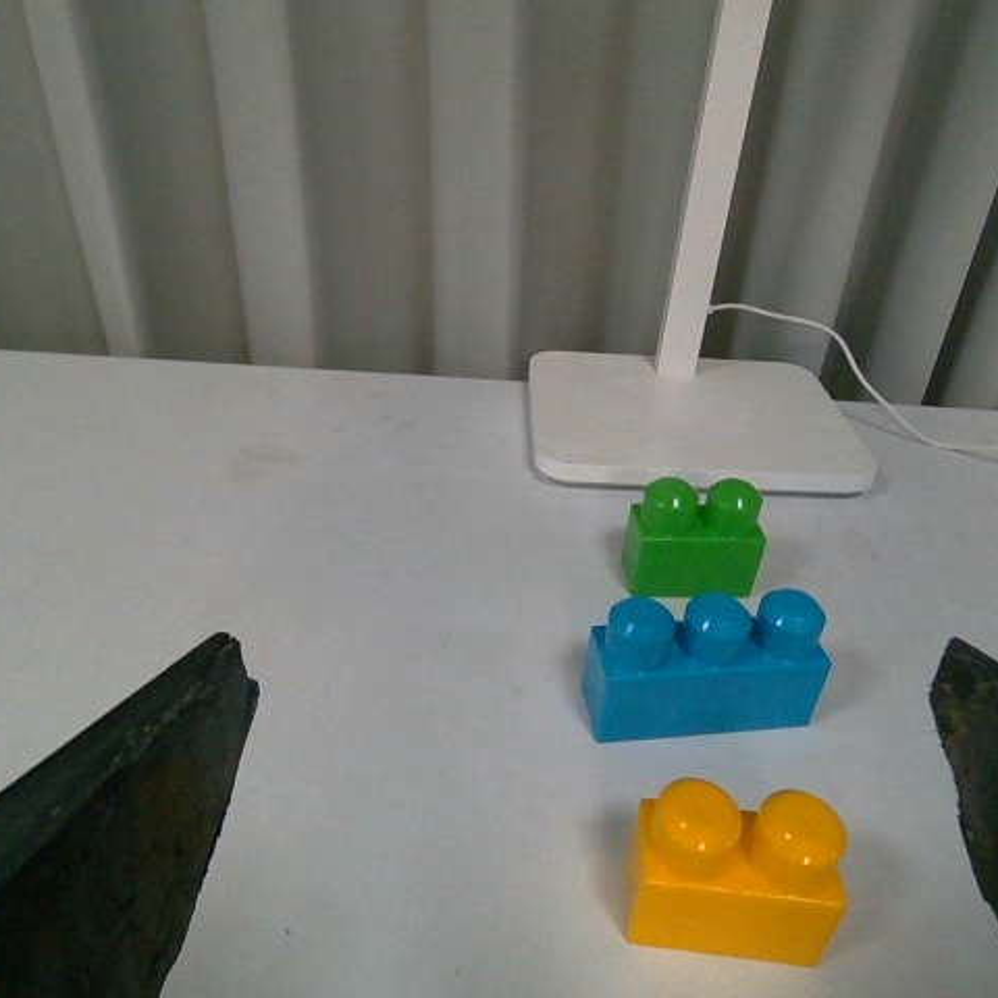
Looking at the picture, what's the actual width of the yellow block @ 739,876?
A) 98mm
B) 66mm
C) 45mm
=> B)
